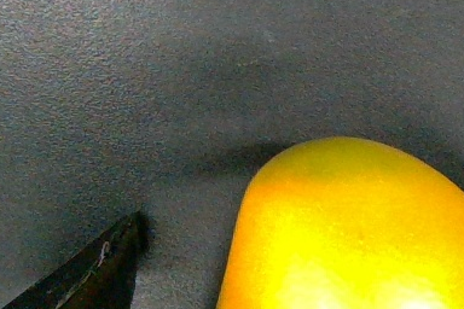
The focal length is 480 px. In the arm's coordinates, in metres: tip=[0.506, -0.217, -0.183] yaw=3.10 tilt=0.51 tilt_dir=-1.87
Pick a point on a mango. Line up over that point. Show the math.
Mango: pixel (367, 307)
Spot straight below the gripper: (332, 237)
Offset right in the picture: about -0.003 m
Offset up in the picture: about 0.000 m
Picture right, in the arm's axes = (cos(yaw), sin(yaw)) = (cos(3.10), sin(3.10)) = (-0.999, 0.042)
Picture up, in the arm's axes = (-sin(yaw), cos(yaw)) = (-0.042, -0.999)
Move = offset right * picture right + offset up * picture up = -0.003 * (-0.999, 0.042) + 0.000 * (-0.042, -0.999) = (0.003, 0.000) m
Target = tip + move = (0.506, -0.217) + (0.003, 0.000) = (0.509, -0.217) m
Distance to move = sqrt(0.003^2 + 0.000^2) = 0.003 m
Lined up before moving (within 0.02 m)? 0.003 < 0.02, so yes
